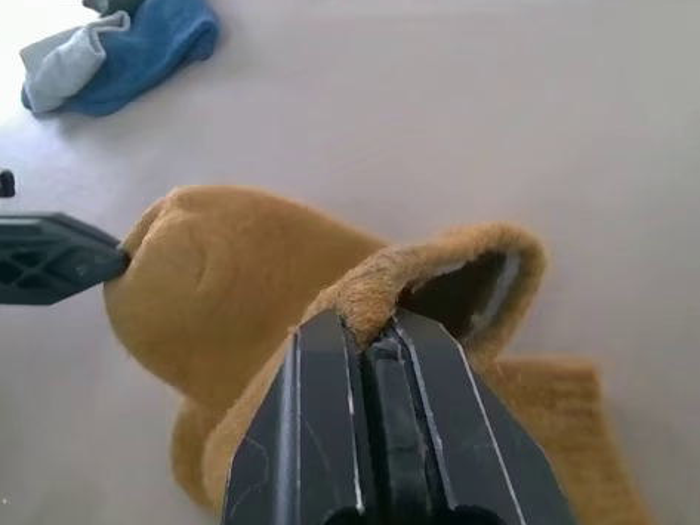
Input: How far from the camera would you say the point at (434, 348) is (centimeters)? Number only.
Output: 7.6
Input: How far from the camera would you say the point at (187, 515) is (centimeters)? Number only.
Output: 20.2
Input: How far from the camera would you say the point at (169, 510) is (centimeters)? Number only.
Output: 20.5
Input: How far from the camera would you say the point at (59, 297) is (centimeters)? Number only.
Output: 17.7
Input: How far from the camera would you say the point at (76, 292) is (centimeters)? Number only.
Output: 17.7
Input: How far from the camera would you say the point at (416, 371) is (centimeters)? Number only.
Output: 7.2
